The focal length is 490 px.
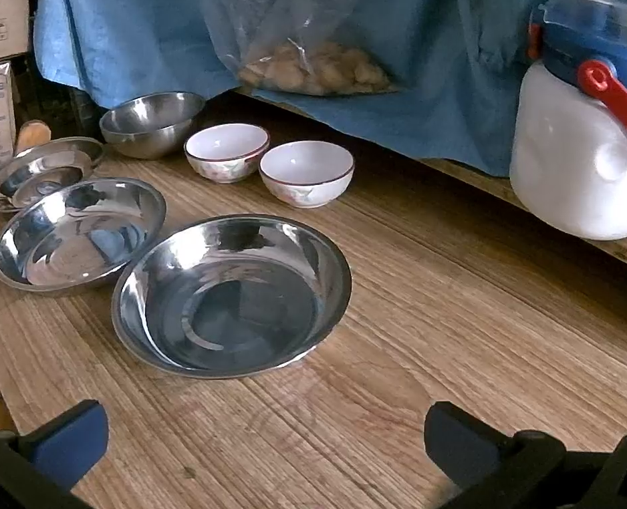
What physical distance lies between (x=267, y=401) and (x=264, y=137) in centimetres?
29.0

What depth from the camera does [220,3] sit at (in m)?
0.46

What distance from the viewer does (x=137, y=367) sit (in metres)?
0.31

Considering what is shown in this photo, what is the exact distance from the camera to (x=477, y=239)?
1.340 ft

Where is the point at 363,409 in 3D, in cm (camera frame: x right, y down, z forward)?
(3.1, 9.1, 28.4)

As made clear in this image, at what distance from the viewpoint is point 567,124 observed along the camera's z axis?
264mm

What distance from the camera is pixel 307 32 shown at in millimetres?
451

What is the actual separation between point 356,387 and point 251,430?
6.9cm

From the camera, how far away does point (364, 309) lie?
35.0cm

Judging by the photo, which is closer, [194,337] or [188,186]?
[194,337]

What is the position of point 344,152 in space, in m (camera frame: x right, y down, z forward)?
(0.030, -0.095, 0.457)

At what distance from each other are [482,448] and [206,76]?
561 mm

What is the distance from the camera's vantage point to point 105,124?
0.52m

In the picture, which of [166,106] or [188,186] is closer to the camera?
[188,186]

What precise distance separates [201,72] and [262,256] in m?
0.31

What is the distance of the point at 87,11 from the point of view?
0.48m

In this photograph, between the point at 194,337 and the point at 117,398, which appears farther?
the point at 194,337
